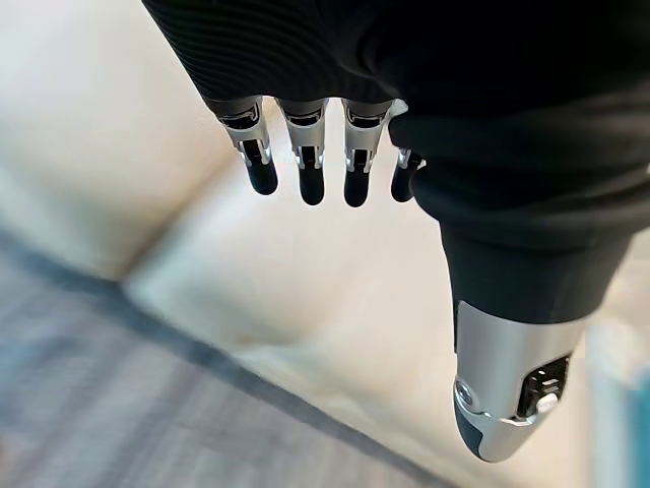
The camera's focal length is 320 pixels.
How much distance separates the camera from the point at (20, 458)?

0.412 m

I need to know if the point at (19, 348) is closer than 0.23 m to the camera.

nope

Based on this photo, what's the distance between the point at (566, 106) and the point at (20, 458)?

0.638 m

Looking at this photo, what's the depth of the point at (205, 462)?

0.578 m

